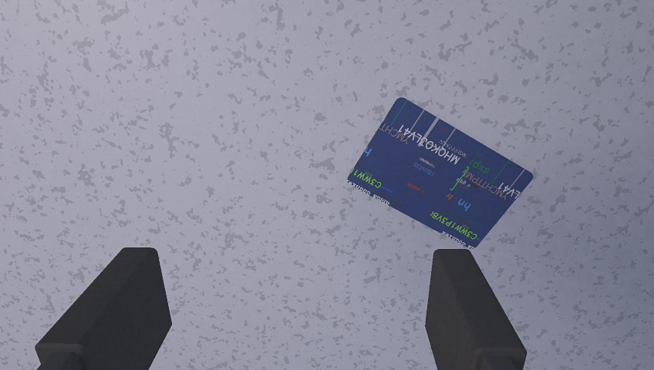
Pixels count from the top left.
Question: How far off is the card at 437,174 from whoever took this picture? Roughly is fine.
Answer: Looks like 215 mm.

Question: The surface at 16,360 or the surface at 565,26, farther from camera?
Answer: I think the surface at 16,360.

Question: For this image, is the surface at 407,106 less than 280 mm away from the camera? (Y/N)
Answer: Y

Question: Tell me the distance between the camera and the surface at 383,2. Roughly is fine.
Answer: About 185 mm.

Question: distance camera the surface at 261,102
Roughly is fine.
Answer: Close to 204 mm.

